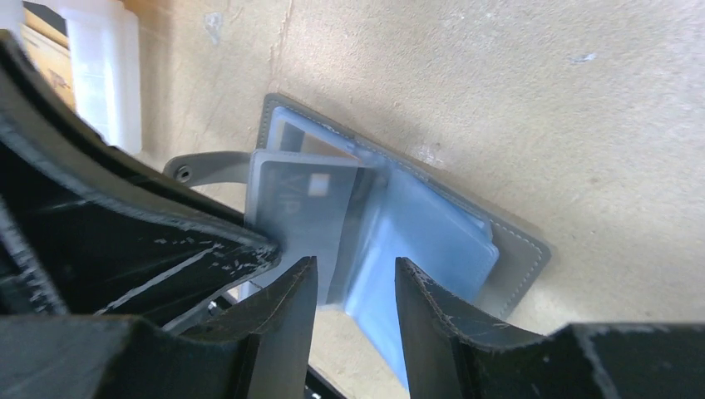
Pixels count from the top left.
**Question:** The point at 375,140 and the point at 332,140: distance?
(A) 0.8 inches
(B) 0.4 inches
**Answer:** (A) 0.8 inches

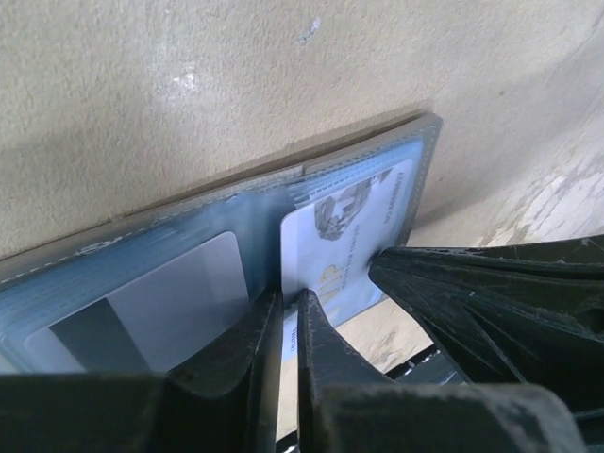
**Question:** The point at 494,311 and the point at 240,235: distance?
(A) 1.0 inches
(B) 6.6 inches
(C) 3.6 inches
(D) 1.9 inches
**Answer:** (C) 3.6 inches

